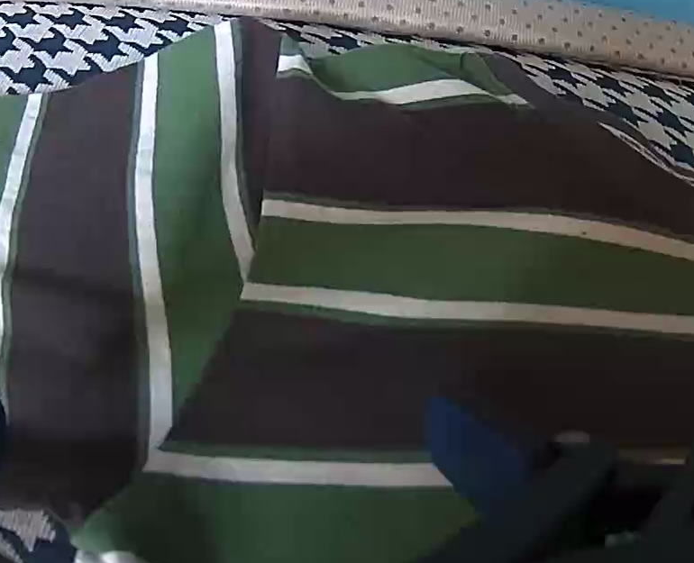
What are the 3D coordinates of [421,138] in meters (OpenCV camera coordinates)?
(0.026, -0.047, 0.222)

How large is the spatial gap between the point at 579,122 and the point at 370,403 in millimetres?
128

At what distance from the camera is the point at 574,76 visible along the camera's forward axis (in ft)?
0.942

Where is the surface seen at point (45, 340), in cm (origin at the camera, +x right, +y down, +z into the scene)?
(-8.5, 1.8, 17.6)

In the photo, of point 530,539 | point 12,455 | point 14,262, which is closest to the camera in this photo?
point 530,539

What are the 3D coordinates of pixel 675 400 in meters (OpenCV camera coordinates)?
(0.102, 0.037, 0.186)

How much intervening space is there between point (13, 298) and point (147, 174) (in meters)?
0.058

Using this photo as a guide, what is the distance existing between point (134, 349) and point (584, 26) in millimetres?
252

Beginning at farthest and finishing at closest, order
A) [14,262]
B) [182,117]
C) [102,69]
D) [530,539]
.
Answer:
[102,69]
[182,117]
[14,262]
[530,539]

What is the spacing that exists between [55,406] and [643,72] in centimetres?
29.5

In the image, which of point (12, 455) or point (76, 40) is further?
point (76, 40)

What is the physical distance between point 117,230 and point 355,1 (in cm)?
16.0

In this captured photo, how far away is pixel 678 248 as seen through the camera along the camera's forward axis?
0.216 m

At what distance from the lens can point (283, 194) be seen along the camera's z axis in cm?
21.0

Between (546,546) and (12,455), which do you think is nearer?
(546,546)

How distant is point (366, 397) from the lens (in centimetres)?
17.8

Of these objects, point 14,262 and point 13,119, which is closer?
point 14,262

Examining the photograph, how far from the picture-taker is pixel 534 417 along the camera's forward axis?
180 millimetres

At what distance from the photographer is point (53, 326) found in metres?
0.179

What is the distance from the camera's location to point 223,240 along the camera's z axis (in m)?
0.198

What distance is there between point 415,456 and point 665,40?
9.85 inches

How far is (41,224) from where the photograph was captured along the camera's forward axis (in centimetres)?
19.8

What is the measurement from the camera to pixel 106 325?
180mm
